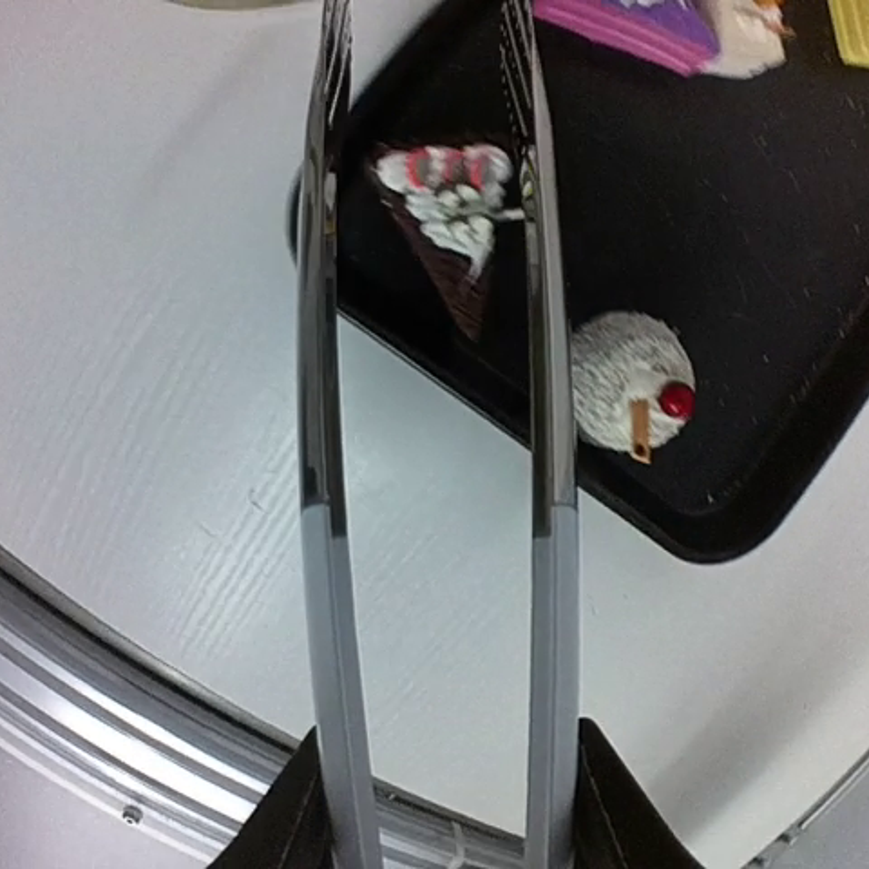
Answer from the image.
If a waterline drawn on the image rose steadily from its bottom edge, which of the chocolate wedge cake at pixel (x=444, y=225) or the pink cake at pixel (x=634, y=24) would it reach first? the chocolate wedge cake
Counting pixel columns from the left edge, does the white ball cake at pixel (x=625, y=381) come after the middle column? yes
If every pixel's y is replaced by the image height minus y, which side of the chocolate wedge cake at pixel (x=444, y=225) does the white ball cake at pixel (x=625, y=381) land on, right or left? right
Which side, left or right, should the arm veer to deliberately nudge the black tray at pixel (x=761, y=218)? right
